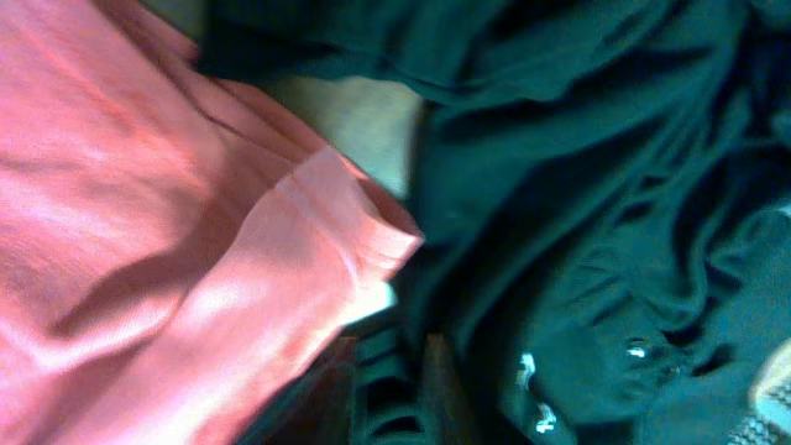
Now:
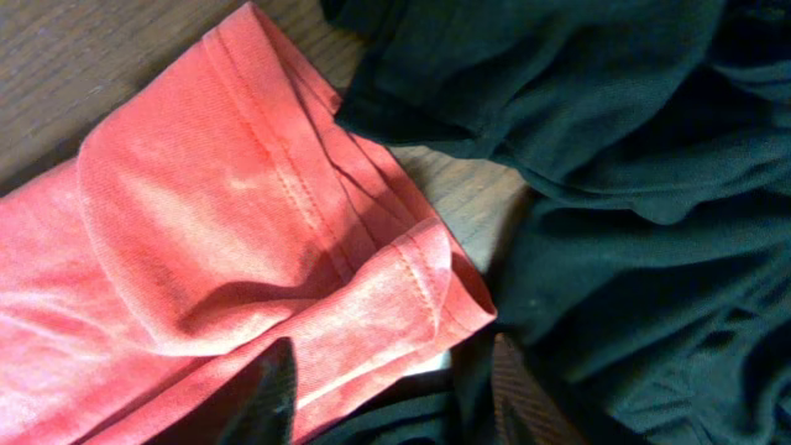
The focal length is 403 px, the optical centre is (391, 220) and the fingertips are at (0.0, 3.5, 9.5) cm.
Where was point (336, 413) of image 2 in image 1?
[284, 378]
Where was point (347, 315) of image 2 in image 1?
[247, 281]
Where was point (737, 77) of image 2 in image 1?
out of view
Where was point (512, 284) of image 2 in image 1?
[429, 202]
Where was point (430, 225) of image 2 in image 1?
[321, 157]
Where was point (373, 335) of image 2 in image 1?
[282, 296]
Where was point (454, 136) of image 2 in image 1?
[318, 54]
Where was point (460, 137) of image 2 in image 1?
[325, 54]
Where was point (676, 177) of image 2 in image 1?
[550, 44]
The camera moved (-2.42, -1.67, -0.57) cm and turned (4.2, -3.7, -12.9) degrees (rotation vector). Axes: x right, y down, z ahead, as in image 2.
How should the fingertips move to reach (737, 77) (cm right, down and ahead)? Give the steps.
In image 1: out of view, so can't triangulate
Estimated depth ≈ 12.3 cm
Right of the camera = (x - centre x) * depth / focal length = (737 - 391) * 12.3 / 403 = 10.6 cm
Down from the camera = (y - centre y) * depth / focal length = (77 - 220) * 12.3 / 403 = -4.4 cm
From the fingertips = (right, down, depth) - fingertips = (10.6, -4.4, 12.3) - (0.0, 3.5, 9.5) = (10.6, -7.9, 2.8) cm
Between the fingers? no
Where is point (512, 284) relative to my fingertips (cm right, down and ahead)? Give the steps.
In image 1: (429, 202)
Lens distortion: small
Corrected for the turn = (429, 202) rotated by (-4.2, 3.7, 12.9) degrees = (455, 243)
Disparity in x = 455 - 512 = -57 px
Pixels from centre = 455 - 391 = 64 px
Depth = (focal length * move right - pixels from centre * move ahead) / disparity = (403 * (-2.42) - 64 * (-0.57)) / (-57) = (-975.26 - (-36.48)) / (-57) = -938.78 / (-57) = 16.5 cm
Right of the camera = (x - centre x) * depth / focal length = (512 - 391) * 16.5 / 403 = 5.0 cm
Down from the camera = (y - centre y) * depth / focal length = (284 - 220) * 16.5 / 403 = 2.6 cm
From the fingertips = (right, down, depth) - fingertips = (5.0, 2.6, 16.5) - (0.0, 3.5, 9.5) = (5.0, -0.9, 7.0) cm
Between the fingers? no
